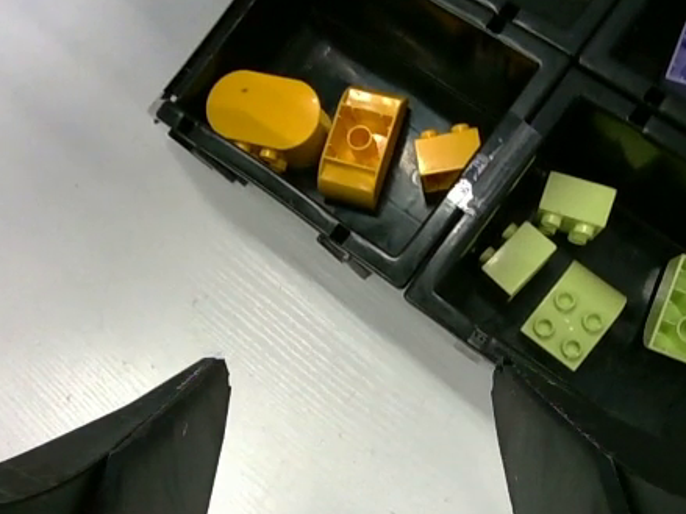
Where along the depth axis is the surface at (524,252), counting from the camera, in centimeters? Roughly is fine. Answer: 29 cm
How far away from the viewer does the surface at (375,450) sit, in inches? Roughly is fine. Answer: 12 in
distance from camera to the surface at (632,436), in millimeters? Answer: 92 mm
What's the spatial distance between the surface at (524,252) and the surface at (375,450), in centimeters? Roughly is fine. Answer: 13 cm
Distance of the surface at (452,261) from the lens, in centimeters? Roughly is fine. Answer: 25 cm
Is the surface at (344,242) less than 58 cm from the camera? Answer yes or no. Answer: yes
